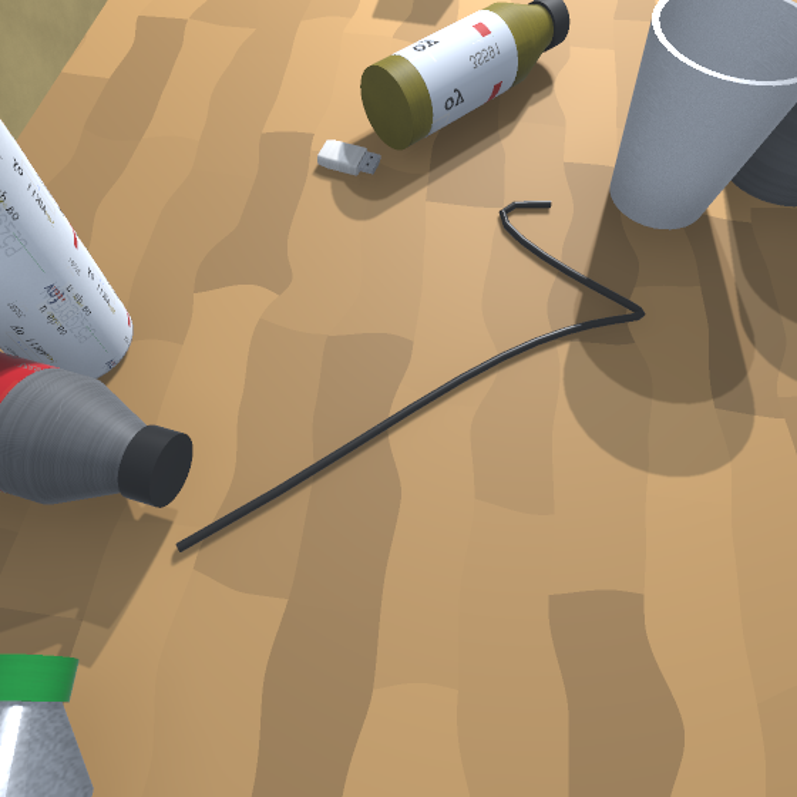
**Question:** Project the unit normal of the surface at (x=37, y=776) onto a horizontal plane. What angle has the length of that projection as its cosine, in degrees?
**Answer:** 31

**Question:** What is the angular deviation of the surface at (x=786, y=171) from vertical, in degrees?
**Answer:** 1

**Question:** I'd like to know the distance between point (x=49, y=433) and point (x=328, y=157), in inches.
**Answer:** 8.6

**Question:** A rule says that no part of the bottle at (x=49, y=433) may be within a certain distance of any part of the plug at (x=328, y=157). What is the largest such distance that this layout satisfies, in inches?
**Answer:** 7.2

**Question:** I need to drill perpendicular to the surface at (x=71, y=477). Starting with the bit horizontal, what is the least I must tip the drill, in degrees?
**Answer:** 30

